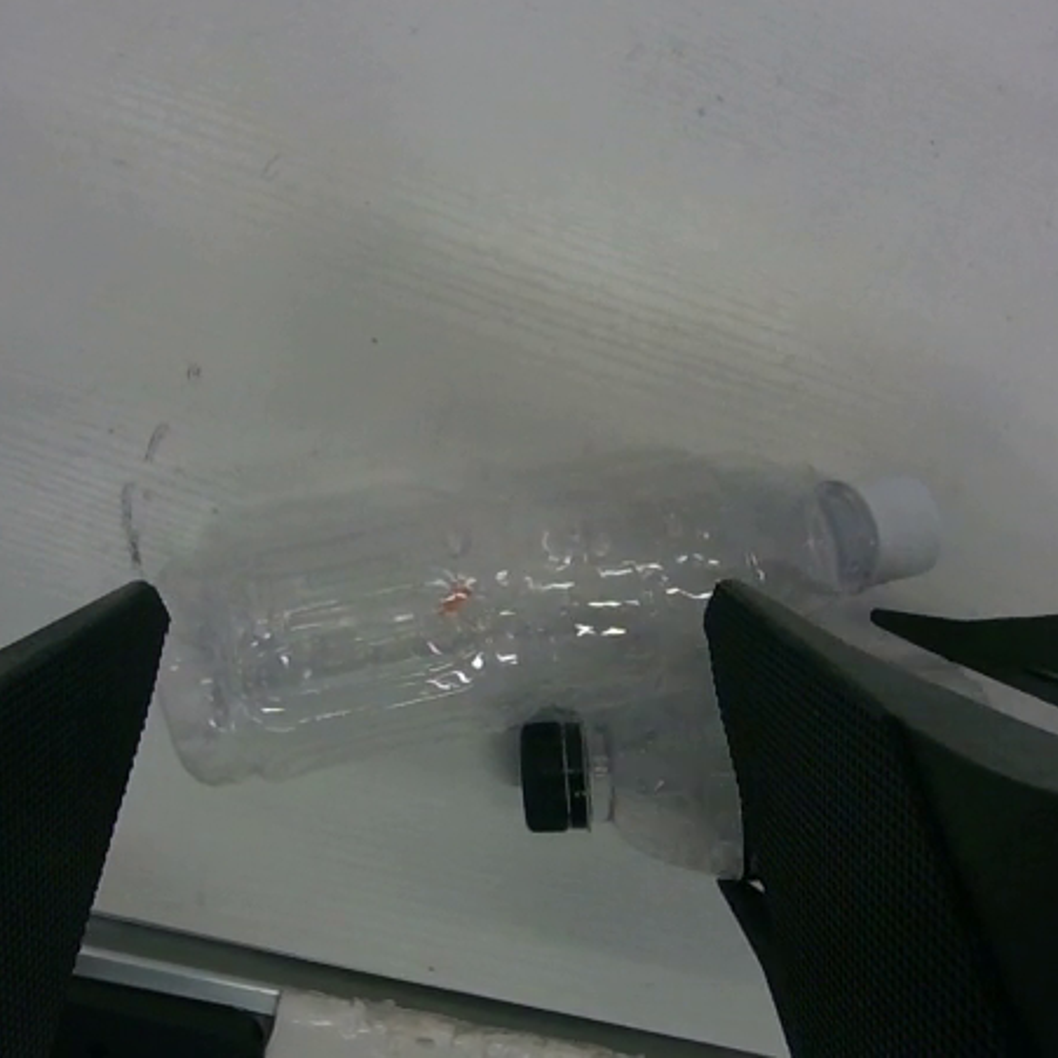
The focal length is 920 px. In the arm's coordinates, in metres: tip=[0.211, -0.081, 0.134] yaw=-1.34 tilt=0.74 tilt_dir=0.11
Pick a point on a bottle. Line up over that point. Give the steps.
Bottle: pixel (397, 613)
Spot straight below the gripper: (390, 537)
Error right in the image ≈ 0.003 m
Error up in the image ≈ -0.023 m
Image right, in the arm's axes = (cos(yaw), sin(yaw)) = (cos(-1.34), sin(-1.34)) = (0.229, -0.973)
Image up, in the arm's axes = (-sin(yaw), cos(yaw)) = (0.973, 0.229)
Move = error right · image right + error up · image up = 0.003 · (0.229, -0.973) + (-0.023) · (0.973, 0.229) = (-0.022, -0.008) m
Goal = tip + move = (0.211, -0.081) + (-0.022, -0.008) = (0.189, -0.089) m
Length of the move = √((-0.022)² + (-0.008)²) = 0.023 m
Lined up to begin with (within 0.02 m)? 0.023 ≥ 0.02, so no
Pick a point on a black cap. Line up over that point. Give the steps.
Black cap: pixel (554, 754)
Spot straight below the gripper: (390, 537)
Error right in the image ≈ 0.047 m
Error up in the image ≈ -0.061 m
Image right, in the arm's axes = (cos(yaw), sin(yaw)) = (cos(-1.34), sin(-1.34)) = (0.229, -0.973)
Image up, in the arm's axes = (-sin(yaw), cos(yaw)) = (0.973, 0.229)
Move = error right · image right + error up · image up = 0.047 · (0.229, -0.973) + (-0.061) · (0.973, 0.229) = (-0.049, -0.060) m
Goal = tip + move = (0.211, -0.081) + (-0.049, -0.060) = (0.162, -0.141) m
Length of the move = √((-0.049)² + (-0.060)²) = 0.077 m
Lined up to begin with (within 0.02 m)? 0.077 ≥ 0.02, so no
